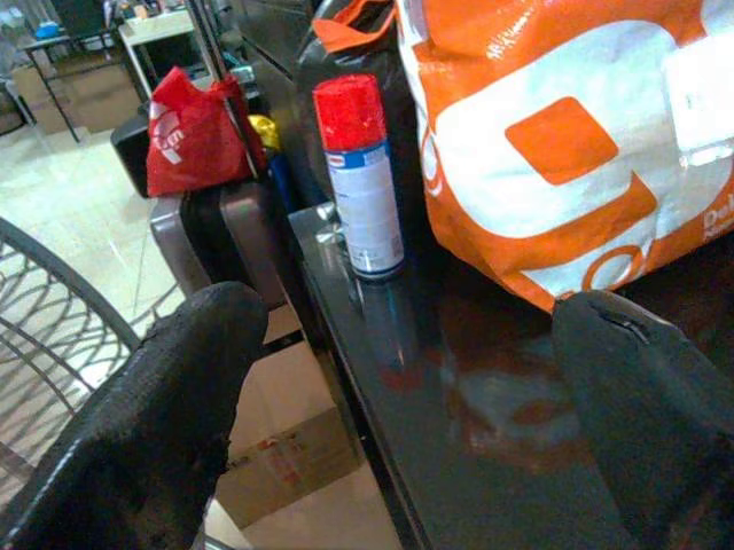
(1) What distance separates the point at [260, 414] from the camera (cm)? Digits only.
Solution: 86.6
(2) What distance separates the spray can located at [359, 172] from the camera (cm)? Digits only.
Solution: 43.3
(3) What distance separates the point at [660, 88] from the camera (cm)? Digits only.
Solution: 31.3
(4) What distance separates the point at [530, 324] from the camera (cm)? Digits only.
Solution: 41.5
(5) What distance separates the point at [246, 141] from the camera (cm)? Digits only.
Solution: 99.4
